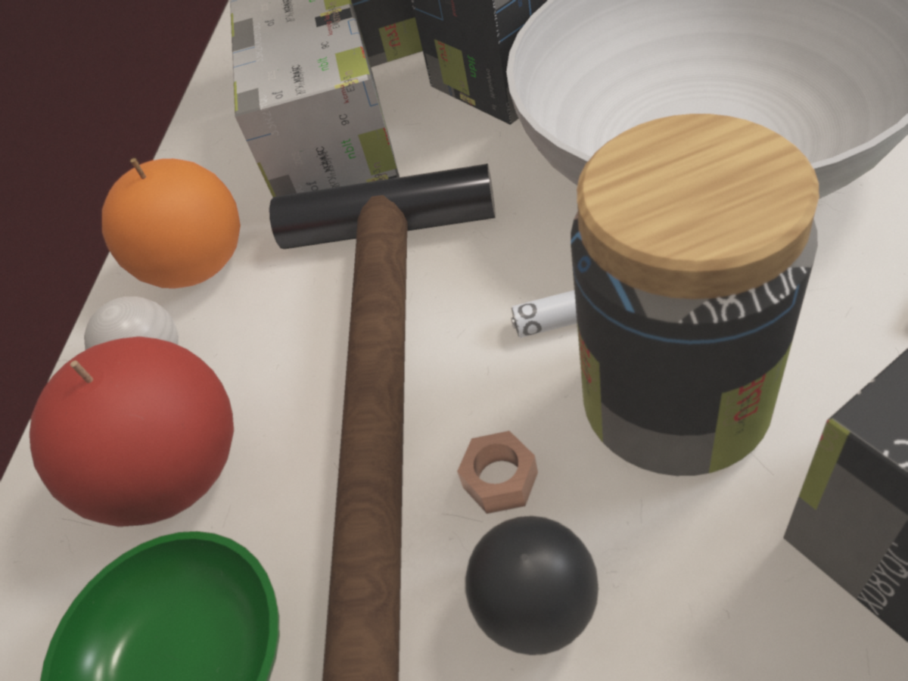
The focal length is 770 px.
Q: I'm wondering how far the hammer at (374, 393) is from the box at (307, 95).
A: 0.153 metres
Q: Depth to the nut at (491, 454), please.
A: 0.299 metres
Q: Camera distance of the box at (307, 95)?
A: 0.364 metres
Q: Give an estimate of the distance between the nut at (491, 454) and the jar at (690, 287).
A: 0.120 metres
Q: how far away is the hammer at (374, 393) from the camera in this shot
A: 0.303 metres
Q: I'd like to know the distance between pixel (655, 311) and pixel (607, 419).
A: 0.070 metres
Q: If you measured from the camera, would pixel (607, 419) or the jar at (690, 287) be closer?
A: the jar at (690, 287)
